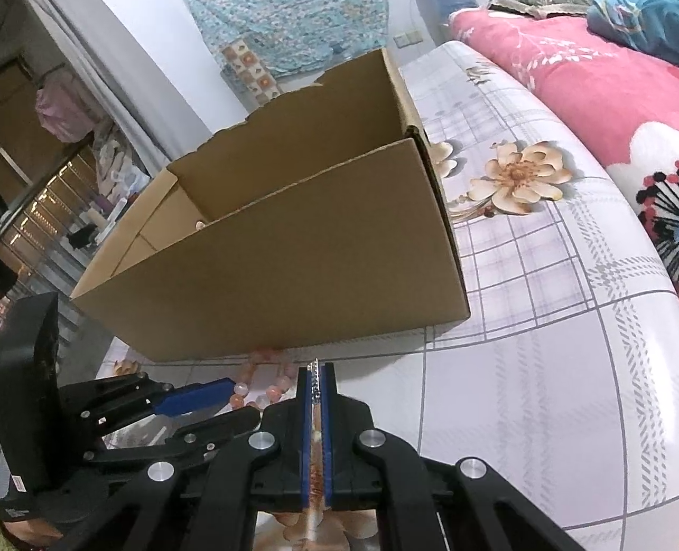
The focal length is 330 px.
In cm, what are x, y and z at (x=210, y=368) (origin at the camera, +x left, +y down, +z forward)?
(10.6, 7.6, 24.6)

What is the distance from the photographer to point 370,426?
87 millimetres

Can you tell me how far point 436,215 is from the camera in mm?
122

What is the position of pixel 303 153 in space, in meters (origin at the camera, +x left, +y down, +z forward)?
(0.038, -0.133, 0.336)

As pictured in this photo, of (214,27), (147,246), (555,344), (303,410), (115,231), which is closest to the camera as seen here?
(303,410)

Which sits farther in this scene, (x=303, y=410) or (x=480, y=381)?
(x=480, y=381)

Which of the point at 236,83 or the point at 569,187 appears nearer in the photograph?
the point at 569,187

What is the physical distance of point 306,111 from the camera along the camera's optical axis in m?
0.30

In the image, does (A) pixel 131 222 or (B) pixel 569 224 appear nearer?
(B) pixel 569 224

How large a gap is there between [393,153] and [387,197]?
0.02 m

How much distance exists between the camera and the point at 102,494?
92mm

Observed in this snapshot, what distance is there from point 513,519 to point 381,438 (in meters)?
0.04

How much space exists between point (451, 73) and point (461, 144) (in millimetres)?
223

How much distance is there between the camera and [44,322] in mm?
103

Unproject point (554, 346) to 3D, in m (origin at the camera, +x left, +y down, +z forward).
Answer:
(-0.107, 0.033, 0.132)

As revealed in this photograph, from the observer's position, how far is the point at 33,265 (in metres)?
1.65

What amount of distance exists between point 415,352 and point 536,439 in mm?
85

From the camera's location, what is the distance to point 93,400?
0.15 meters

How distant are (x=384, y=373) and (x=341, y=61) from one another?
2154mm

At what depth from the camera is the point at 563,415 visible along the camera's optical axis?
110 mm

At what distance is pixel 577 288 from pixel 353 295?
0.403 ft

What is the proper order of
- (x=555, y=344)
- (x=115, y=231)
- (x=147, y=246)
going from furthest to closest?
(x=147, y=246)
(x=115, y=231)
(x=555, y=344)

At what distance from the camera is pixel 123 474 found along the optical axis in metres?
0.11
